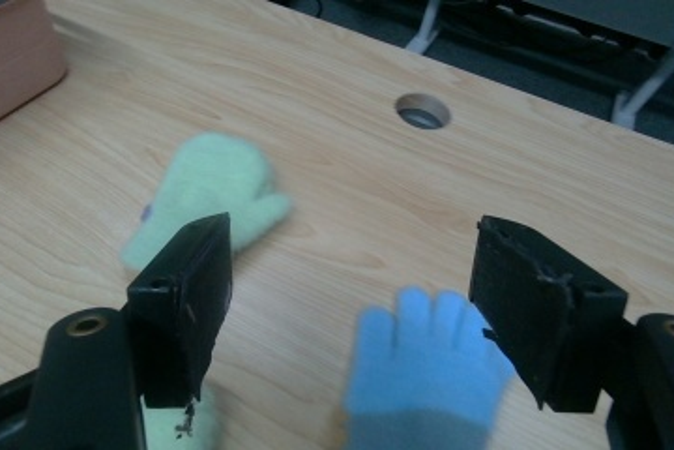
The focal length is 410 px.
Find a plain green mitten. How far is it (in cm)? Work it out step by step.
Position in the image: (218, 182)
Opposite edges: (122, 256), (267, 160)
Apparent size = √((267 − 122)² + (256 − 160)²) = 174 px
Actual size ≈ 10.6 cm
Depth = focal length × actual size ÷ apparent size = 410 × 10.6 ÷ 174 = 25.0 cm
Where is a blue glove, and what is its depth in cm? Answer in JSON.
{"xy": [433, 372], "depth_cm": 21.1}
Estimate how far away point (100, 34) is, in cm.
38.1
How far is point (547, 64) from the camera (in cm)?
155.7
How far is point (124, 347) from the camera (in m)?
0.06
